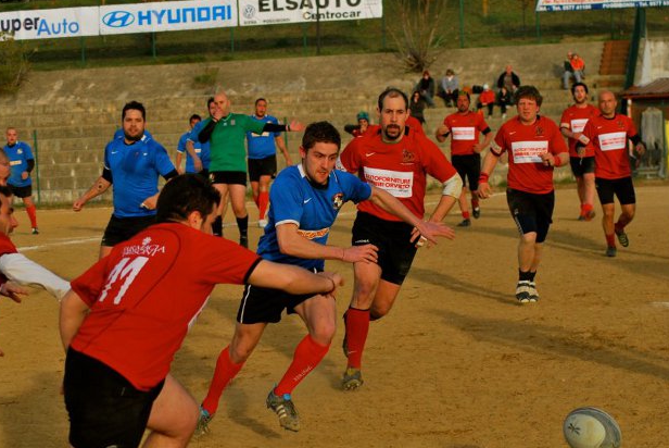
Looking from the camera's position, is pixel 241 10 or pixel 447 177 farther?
pixel 241 10

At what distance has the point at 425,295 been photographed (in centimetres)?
1255

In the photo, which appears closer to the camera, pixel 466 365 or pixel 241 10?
pixel 466 365

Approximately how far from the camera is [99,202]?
29.8 metres

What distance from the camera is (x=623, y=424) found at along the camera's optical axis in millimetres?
7088

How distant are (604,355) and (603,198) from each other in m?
5.96

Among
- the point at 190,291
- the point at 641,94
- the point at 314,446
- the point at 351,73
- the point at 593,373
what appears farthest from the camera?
the point at 351,73

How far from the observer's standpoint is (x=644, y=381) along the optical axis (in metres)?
8.23

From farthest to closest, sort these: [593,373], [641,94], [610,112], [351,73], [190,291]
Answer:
[351,73] > [641,94] > [610,112] > [593,373] > [190,291]

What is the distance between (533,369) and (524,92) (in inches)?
177

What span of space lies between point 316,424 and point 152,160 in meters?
4.68

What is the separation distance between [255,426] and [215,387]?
483 millimetres

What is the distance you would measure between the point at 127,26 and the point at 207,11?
3.40m

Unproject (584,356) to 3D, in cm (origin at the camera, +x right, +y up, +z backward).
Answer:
(220, -116, -917)

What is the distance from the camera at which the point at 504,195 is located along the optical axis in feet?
85.9

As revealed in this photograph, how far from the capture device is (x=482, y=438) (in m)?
6.93

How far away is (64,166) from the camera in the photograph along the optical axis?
111 feet

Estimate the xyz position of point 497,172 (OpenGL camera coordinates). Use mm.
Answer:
(4925, 1554, -31425)

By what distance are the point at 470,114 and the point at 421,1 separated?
31321 millimetres

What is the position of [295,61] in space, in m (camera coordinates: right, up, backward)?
(-1.52, 6.40, -41.06)

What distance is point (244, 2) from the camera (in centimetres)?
4219

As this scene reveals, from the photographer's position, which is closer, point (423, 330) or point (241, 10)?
point (423, 330)

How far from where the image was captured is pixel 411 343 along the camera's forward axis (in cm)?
1006
